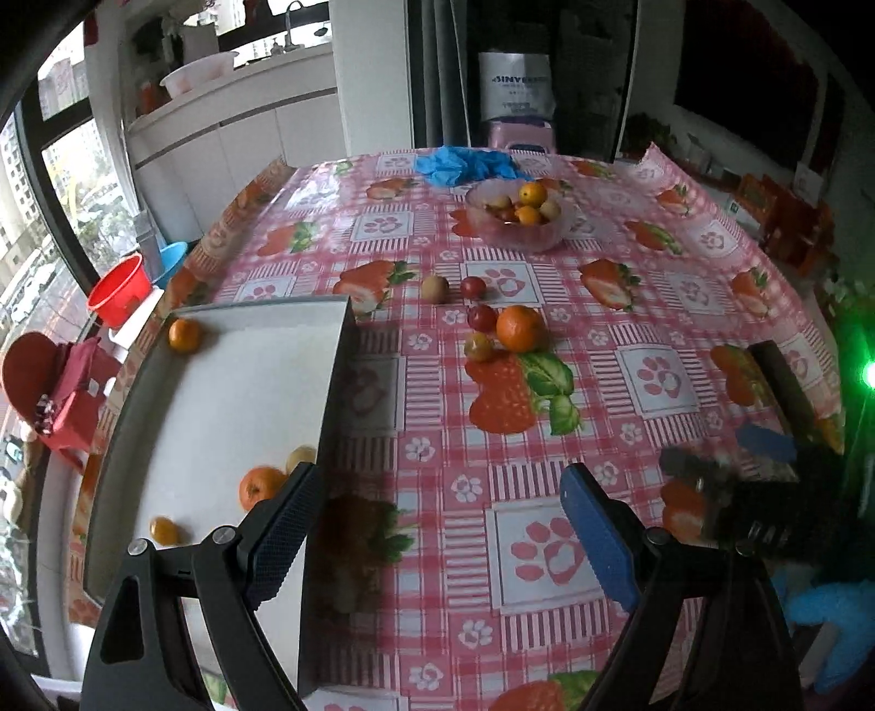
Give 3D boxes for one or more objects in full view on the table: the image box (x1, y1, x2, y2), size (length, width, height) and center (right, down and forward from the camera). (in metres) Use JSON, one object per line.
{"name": "red grape", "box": [467, 304, 497, 333], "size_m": [0.020, 0.016, 0.018], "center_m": [0.037, -0.028, 0.280]}

